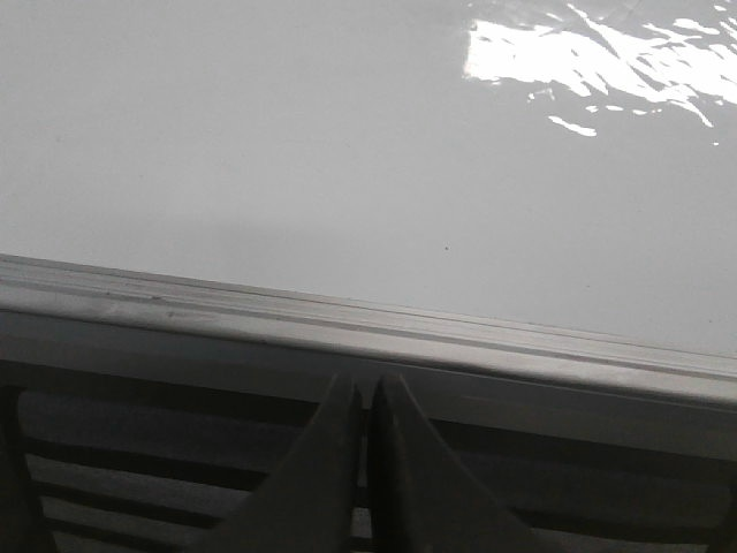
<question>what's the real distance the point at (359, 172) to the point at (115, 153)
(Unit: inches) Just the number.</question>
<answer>3.5</answer>
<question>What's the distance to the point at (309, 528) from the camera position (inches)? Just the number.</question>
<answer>2.5</answer>
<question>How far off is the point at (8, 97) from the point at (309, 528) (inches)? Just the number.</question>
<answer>8.3</answer>
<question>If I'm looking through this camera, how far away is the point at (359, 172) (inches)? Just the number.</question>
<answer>8.1</answer>
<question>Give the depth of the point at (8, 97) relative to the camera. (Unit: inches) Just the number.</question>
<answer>8.2</answer>
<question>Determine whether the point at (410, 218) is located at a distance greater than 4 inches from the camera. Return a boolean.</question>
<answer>True</answer>
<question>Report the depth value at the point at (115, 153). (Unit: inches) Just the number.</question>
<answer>8.1</answer>
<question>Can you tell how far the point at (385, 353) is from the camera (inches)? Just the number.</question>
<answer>7.2</answer>
